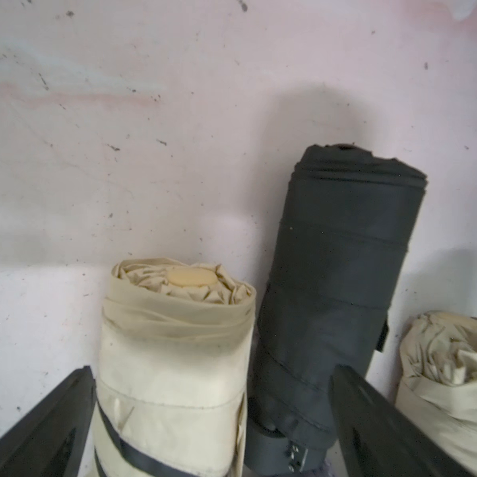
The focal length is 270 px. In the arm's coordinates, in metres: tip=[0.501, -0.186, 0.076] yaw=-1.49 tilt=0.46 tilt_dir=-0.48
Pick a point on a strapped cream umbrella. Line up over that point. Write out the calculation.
Strapped cream umbrella: pixel (175, 372)
Going straight down, the gripper lands at: (210, 376)
Error right in the image ≈ -0.013 m
Error up in the image ≈ 0.003 m
Image right, in the arm's axes = (cos(yaw), sin(yaw)) = (cos(-1.49), sin(-1.49)) = (0.081, -0.997)
Image up, in the arm's axes = (-sin(yaw), cos(yaw)) = (0.997, 0.081)
Move = error right × image right + error up × image up = -0.013 × (0.081, -0.997) + 0.003 × (0.997, 0.081) = (0.002, 0.013) m
Goal = tip + move = (0.501, -0.186) + (0.002, 0.013) = (0.503, -0.173) m
Distance to move = √(0.002² + 0.013²) = 0.013 m
Lined up to begin with (within 0.02 m)? 0.013 < 0.02, so yes
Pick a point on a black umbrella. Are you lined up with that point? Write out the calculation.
Black umbrella: pixel (339, 268)
Going straight down, the gripper lands at: (210, 376)
Error right in the image ≈ 0.056 m
Error up in the image ≈ 0.035 m
Image right, in the arm's axes = (cos(yaw), sin(yaw)) = (cos(-1.49), sin(-1.49)) = (0.081, -0.997)
Image up, in the arm's axes = (-sin(yaw), cos(yaw)) = (0.997, 0.081)
Move = error right × image right + error up × image up = 0.056 × (0.081, -0.997) + 0.035 × (0.997, 0.081) = (0.039, -0.053) m
Goal = tip + move = (0.501, -0.186) + (0.039, -0.053) = (0.540, -0.239) m
Distance to move = √(0.039² + (-0.053)²) = 0.066 m
Lined up (within 0.02 m)? 0.066 ≥ 0.02, so no
